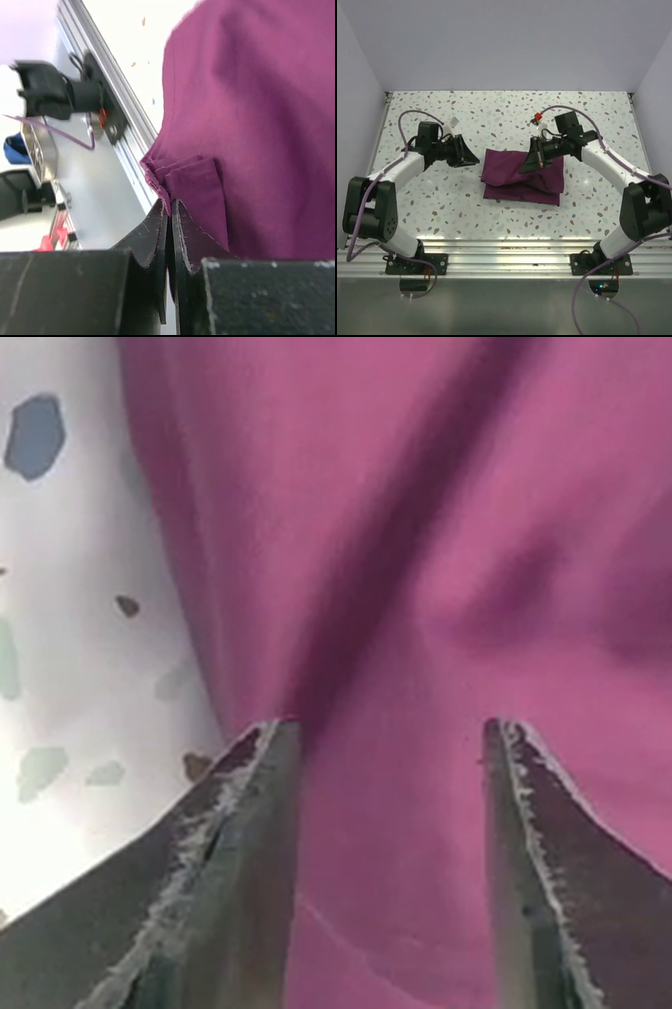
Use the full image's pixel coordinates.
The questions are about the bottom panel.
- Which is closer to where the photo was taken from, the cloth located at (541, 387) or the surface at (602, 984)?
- the surface at (602, 984)
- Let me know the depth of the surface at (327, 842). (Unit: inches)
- ~8.2 in
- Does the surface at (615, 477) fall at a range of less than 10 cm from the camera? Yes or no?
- no
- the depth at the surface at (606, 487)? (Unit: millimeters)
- ~242 mm
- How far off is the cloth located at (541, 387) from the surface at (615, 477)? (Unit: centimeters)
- ~3.1 cm
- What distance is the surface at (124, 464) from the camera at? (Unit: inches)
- ~9.7 in
